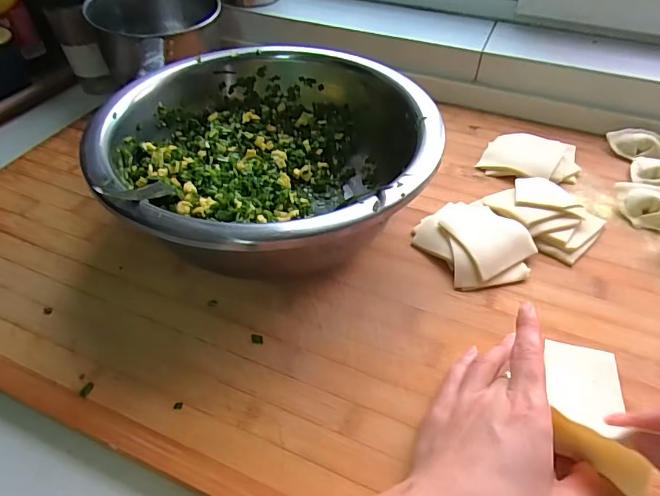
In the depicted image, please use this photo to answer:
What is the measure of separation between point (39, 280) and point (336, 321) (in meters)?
0.23

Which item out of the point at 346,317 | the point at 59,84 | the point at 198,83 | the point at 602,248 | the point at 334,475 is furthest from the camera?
the point at 59,84

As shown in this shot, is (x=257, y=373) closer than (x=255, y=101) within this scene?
Yes

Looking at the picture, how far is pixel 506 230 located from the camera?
1.222ft

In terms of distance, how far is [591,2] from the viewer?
561mm

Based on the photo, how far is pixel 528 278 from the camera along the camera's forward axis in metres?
0.36

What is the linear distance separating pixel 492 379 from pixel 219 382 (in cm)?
17.4

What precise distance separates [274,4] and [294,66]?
0.850 feet

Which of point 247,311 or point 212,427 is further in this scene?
point 247,311

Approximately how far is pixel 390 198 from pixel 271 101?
9.29 inches

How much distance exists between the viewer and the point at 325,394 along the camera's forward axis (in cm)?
29.5

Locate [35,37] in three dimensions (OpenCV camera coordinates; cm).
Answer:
(-39.8, -28.4, 61.6)

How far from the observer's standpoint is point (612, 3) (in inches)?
21.98

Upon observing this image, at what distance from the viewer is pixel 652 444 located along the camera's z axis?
0.21 m

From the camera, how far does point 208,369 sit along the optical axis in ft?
1.02

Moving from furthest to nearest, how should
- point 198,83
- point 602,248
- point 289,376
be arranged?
point 198,83
point 602,248
point 289,376

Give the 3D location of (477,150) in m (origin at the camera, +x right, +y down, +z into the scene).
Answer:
(0.160, -0.106, 0.495)

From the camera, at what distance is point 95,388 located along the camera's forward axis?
0.980 ft

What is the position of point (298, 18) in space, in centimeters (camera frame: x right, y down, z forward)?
(-4.3, -31.9, 63.6)

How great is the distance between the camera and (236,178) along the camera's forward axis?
0.38m

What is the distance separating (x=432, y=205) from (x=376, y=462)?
0.24m

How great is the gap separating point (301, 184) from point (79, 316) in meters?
0.21
